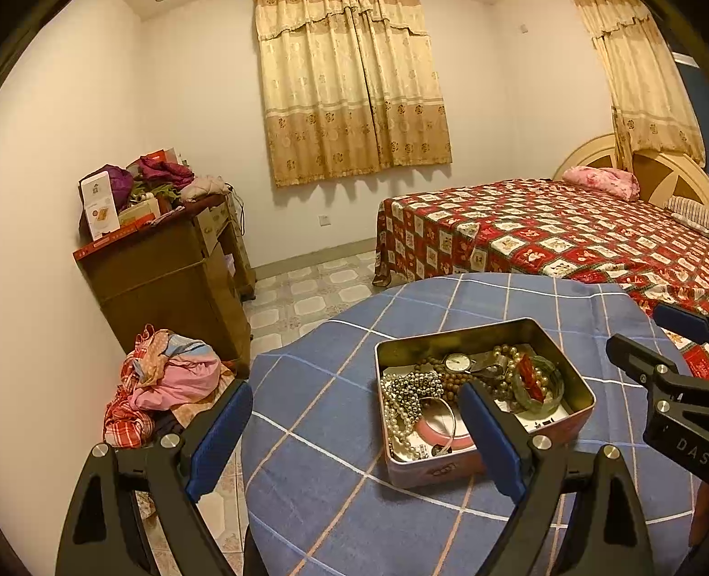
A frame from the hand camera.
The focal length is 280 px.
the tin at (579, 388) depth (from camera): 19.6 centimeters.
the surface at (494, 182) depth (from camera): 248.2 centimeters.
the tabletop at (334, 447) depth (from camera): 23.4 centimeters.
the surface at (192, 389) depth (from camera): 87.0 centimeters.
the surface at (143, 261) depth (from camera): 86.8 centimeters.
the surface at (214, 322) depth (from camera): 106.5 centimeters.
